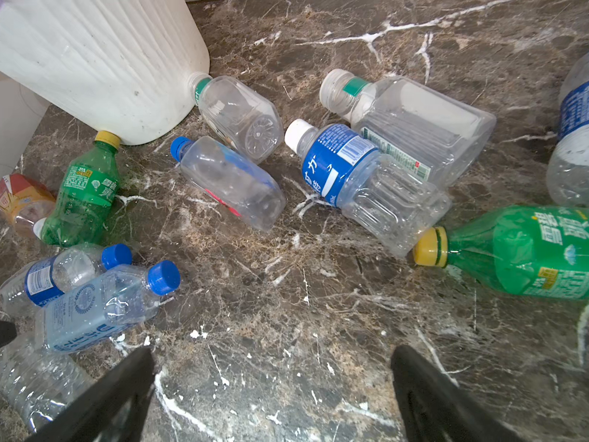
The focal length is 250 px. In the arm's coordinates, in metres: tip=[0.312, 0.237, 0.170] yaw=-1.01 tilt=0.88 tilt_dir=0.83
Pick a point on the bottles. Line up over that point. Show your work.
Bottles: at (229, 179)
Where the gripper would land: (321, 334)
Gap right in the picture: about -0.074 m
Gap up in the picture: about 0.138 m
Picture right, in the arm's axes = (cos(yaw), sin(yaw)) = (cos(-1.01), sin(-1.01)) = (0.532, -0.847)
Picture up, in the arm's axes = (-sin(yaw), cos(yaw)) = (0.847, 0.532)
Move = gap right * picture right + gap up * picture up = -0.074 * (0.532, -0.847) + 0.138 * (0.847, 0.532) = (0.078, 0.136) m
Goal = tip + move = (0.312, 0.237) + (0.078, 0.136) = (0.390, 0.373) m
Length of the move = sqrt(0.078^2 + 0.136^2) = 0.157 m
Lined up before the move (within 0.02 m)? 0.157 >= 0.02, so no
